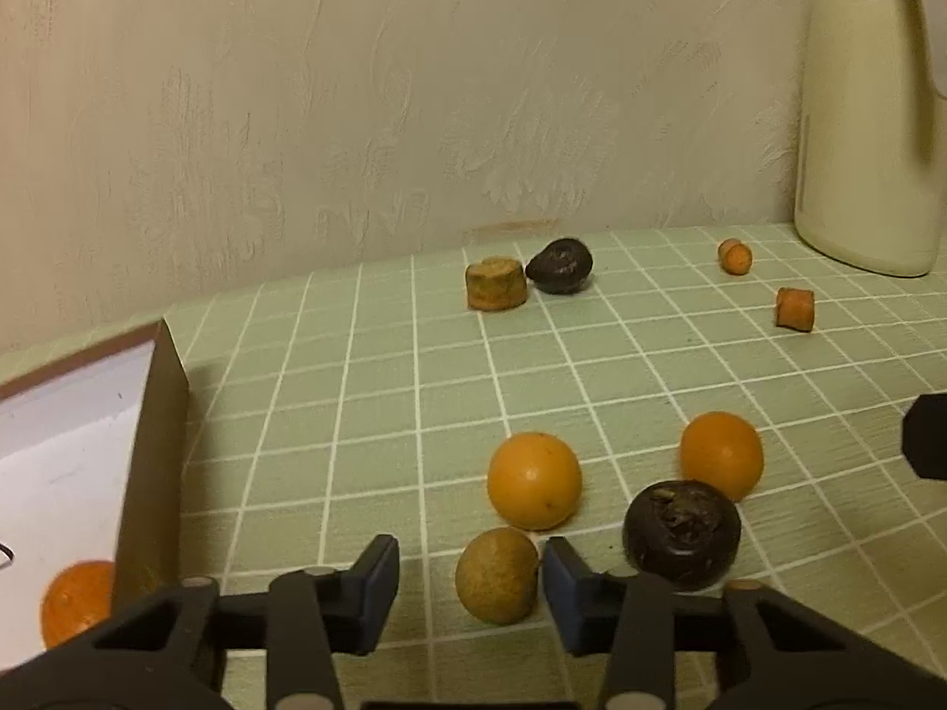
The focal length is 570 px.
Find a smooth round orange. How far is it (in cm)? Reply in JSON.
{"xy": [533, 481], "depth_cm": 17.7}
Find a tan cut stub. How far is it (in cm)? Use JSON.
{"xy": [495, 286], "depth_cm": 31.5}
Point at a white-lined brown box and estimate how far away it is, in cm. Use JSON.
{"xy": [156, 432], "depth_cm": 21.0}
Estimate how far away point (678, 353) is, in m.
0.272
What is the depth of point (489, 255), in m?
0.390
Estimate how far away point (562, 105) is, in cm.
37.7
